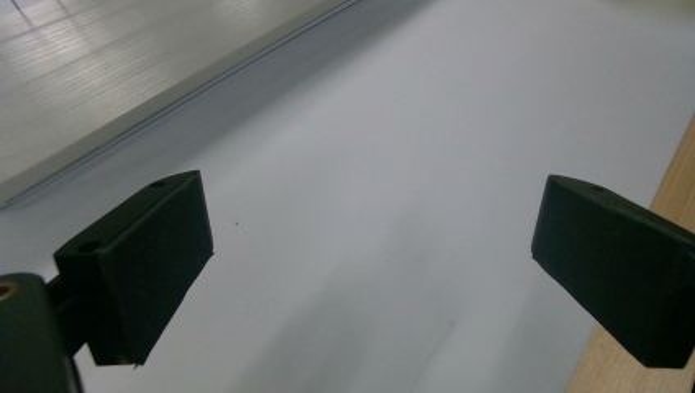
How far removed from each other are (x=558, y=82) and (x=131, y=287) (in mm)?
267

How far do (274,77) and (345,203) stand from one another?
11.0cm

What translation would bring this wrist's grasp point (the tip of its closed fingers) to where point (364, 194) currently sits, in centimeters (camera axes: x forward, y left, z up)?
(7.0, 0.1, 0.3)

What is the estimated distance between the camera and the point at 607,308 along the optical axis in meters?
0.071

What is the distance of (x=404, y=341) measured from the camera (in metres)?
0.140

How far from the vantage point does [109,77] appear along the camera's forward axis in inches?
8.19

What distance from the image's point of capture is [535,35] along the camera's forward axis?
270 millimetres

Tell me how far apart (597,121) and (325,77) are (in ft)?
0.565

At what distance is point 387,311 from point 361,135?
0.336 feet

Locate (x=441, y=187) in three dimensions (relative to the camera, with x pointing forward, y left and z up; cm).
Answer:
(18.5, -4.9, 0.5)

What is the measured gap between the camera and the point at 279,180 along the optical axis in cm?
18.5

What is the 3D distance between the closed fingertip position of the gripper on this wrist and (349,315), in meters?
0.058

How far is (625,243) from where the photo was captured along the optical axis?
66 millimetres

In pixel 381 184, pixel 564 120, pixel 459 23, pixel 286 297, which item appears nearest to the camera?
pixel 286 297

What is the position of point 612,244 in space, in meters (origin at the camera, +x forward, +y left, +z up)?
(0.069, -0.051, -0.009)

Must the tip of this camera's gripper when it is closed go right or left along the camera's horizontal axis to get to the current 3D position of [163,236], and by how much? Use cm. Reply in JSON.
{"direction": "left", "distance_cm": 5.0}

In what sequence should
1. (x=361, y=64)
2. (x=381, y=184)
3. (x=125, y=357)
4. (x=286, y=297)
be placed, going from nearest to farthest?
1. (x=125, y=357)
2. (x=286, y=297)
3. (x=381, y=184)
4. (x=361, y=64)

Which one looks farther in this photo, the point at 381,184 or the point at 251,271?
the point at 381,184

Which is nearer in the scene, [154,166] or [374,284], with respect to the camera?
[374,284]

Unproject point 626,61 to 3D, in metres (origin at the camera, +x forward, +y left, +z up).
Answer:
(0.254, -0.201, 0.098)

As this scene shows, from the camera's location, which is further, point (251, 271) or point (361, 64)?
point (361, 64)

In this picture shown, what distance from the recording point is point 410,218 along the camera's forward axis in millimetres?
173

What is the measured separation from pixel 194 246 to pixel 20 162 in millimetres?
148

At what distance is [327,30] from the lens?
0.268 m

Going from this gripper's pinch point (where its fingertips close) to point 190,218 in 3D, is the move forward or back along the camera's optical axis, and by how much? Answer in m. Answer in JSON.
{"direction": "back", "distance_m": 0.023}

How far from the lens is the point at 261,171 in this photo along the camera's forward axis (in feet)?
0.619

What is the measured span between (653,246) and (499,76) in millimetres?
207
